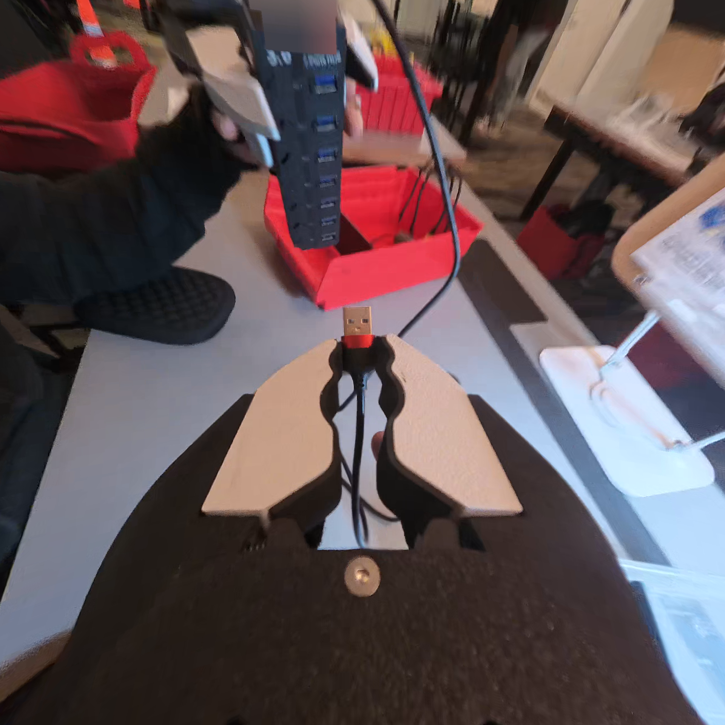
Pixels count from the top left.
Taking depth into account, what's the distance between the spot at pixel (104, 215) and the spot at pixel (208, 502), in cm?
It's about 38.4 centimetres.
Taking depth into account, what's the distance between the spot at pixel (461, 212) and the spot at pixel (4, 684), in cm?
It's about 69.9 centimetres.
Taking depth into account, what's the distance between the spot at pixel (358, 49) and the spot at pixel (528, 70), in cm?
It's about 661.9 centimetres.
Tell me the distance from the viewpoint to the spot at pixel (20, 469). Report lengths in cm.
Close to 27.4 centimetres.
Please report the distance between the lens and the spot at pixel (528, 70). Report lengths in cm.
It's 458.3 centimetres away.
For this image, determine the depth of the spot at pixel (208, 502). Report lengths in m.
It's about 0.065 metres away.
